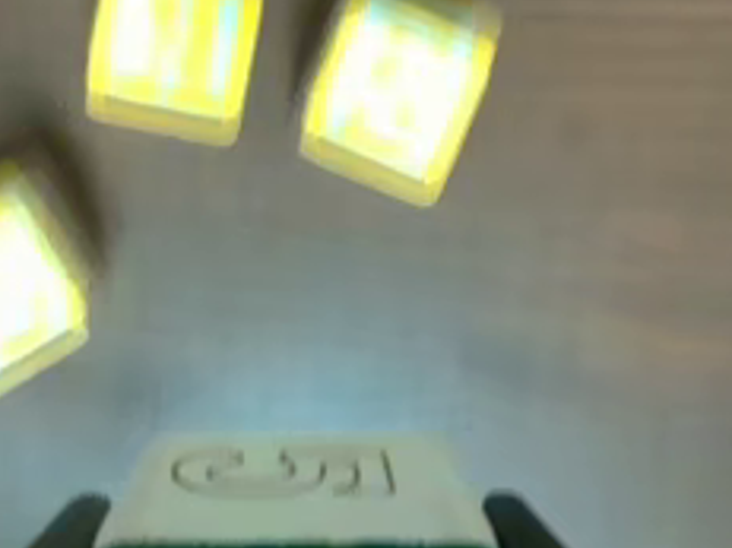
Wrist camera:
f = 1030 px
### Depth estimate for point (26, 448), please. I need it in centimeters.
23.7 cm

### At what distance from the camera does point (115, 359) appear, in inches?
9.2 in

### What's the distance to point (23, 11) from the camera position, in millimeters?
214 mm

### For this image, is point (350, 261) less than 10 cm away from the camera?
No

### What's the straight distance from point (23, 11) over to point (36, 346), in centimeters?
7.3 cm

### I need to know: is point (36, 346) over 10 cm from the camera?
Yes

